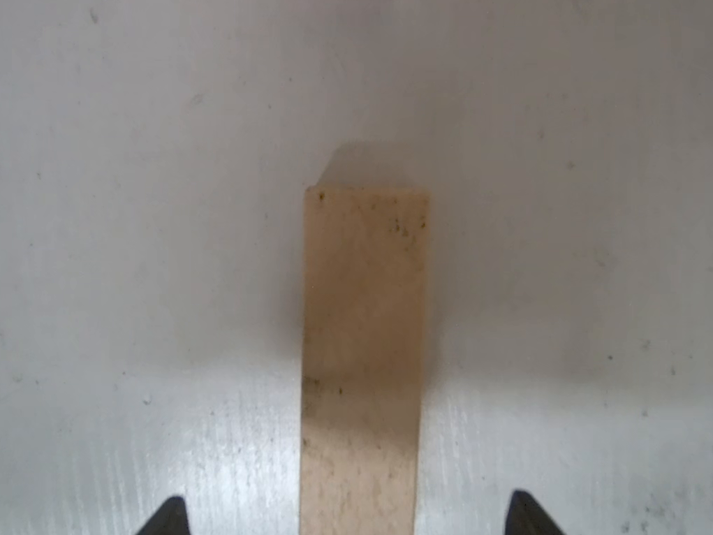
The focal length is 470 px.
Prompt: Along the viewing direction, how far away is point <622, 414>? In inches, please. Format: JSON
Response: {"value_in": 5.2}

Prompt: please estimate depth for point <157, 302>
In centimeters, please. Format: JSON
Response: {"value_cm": 12.6}

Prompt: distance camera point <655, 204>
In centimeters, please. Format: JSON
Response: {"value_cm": 12.3}

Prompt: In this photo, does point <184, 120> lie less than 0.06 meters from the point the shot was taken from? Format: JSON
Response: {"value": false}

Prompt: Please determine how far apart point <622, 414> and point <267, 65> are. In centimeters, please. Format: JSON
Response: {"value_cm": 12.7}

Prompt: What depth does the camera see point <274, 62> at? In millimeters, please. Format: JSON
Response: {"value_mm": 117}

